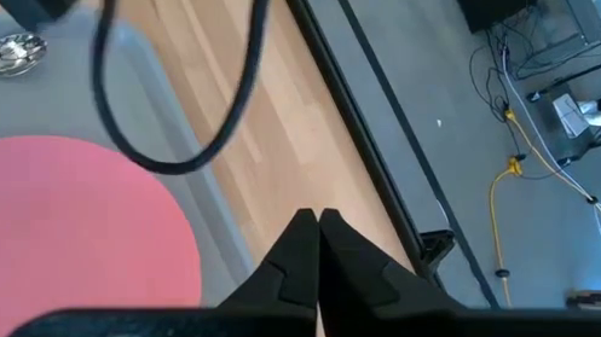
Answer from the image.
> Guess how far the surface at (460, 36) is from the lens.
91.5 in
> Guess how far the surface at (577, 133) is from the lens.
96.7 in
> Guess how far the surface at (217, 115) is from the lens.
17.2 in
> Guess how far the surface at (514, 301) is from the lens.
77.9 in
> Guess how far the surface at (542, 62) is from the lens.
97.5 in
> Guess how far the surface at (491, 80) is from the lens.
94.2 in
